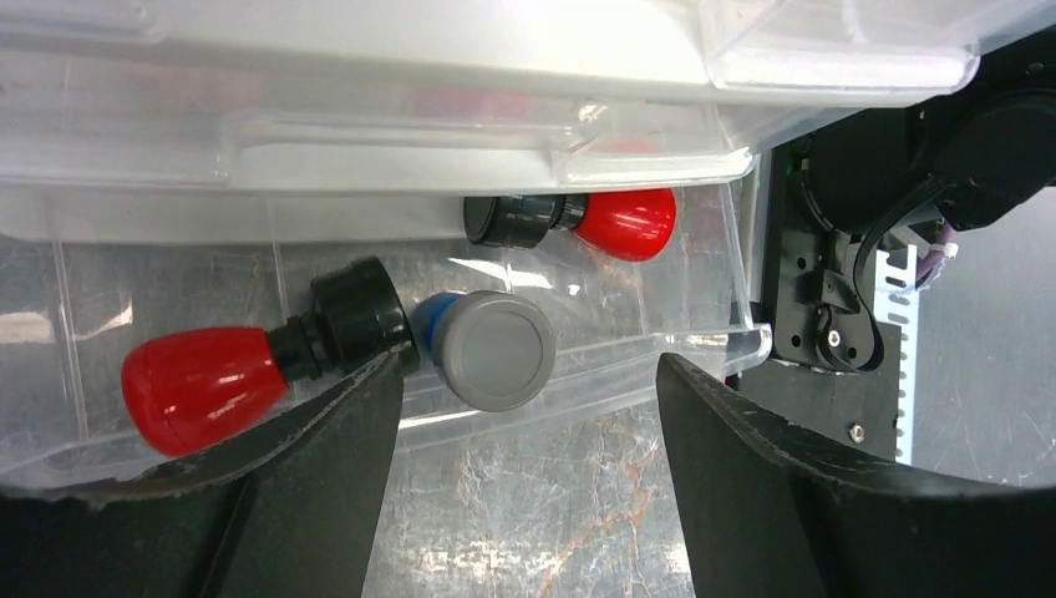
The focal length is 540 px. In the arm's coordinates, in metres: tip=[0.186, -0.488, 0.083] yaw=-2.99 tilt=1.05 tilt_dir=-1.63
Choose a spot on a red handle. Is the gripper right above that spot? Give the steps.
Red handle: at (203, 385)
Where the gripper would land: (511, 368)
Offset right in the picture: about -0.086 m
Offset up in the picture: about -0.004 m
Picture right, in the arm's axes = (cos(yaw), sin(yaw)) = (cos(-2.99), sin(-2.99)) = (-0.989, -0.151)
Picture up, in the arm's axes = (-sin(yaw), cos(yaw)) = (0.151, -0.989)
Move = offset right * picture right + offset up * picture up = -0.086 * (-0.989, -0.151) + (-0.004) * (0.151, -0.989) = (0.084, 0.017) m
Goal = tip + move = (0.186, -0.488) + (0.084, 0.017) = (0.270, -0.471) m
Length of the move = sqrt(0.084^2 + 0.017^2) = 0.086 m
Lined up (within 0.02 m)? 0.086 >= 0.02, so no
